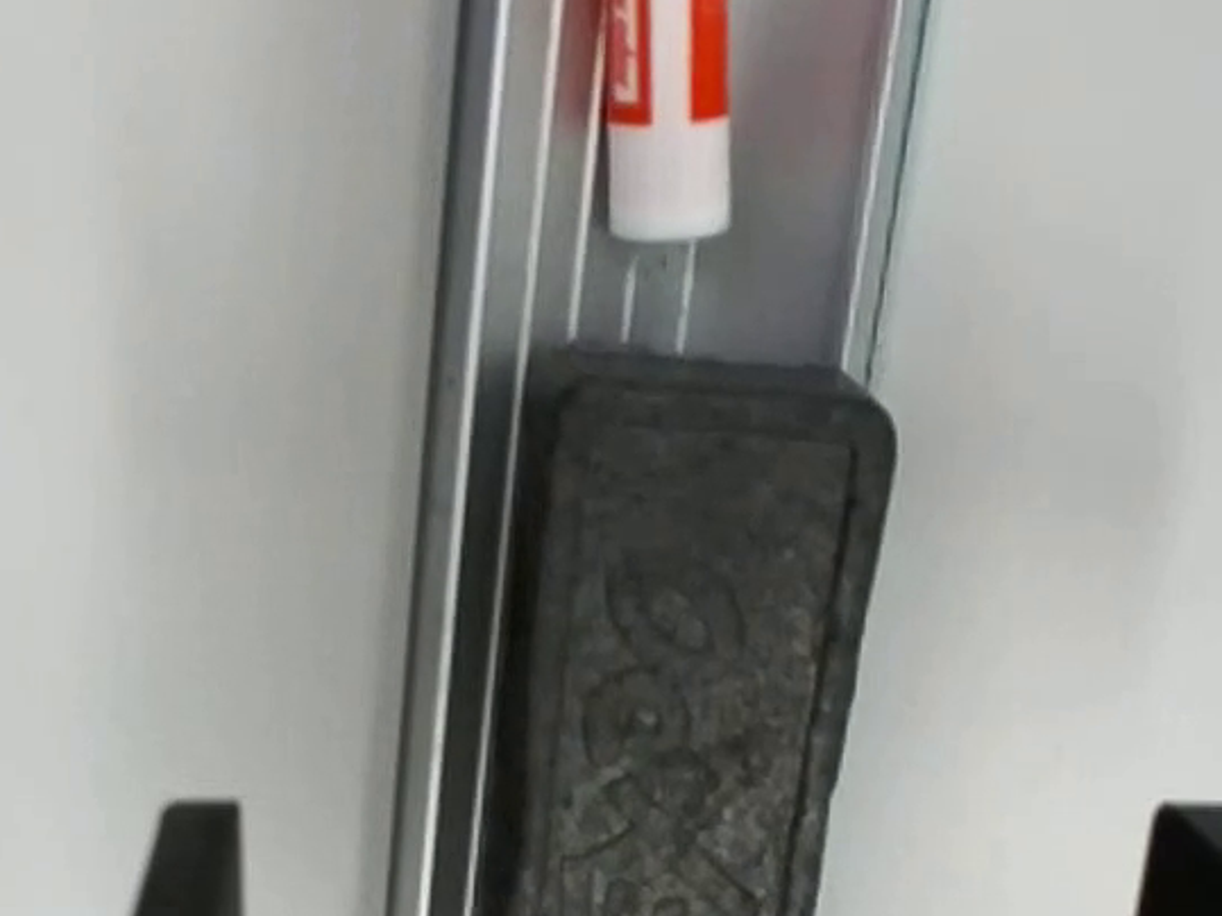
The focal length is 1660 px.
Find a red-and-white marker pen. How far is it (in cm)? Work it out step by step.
Location: (688, 141)
Opposite edges: (604, 48), (728, 48)
Span in the image = 728 - 604 = 124 px
Real span ≈ 1.9 cm
Distance from the camera = focal length * real span / span in the image = 1660 * 1.9 / 124 = 25.4 cm
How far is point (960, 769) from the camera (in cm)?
28.1
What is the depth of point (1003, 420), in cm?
26.6
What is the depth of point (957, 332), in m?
0.27
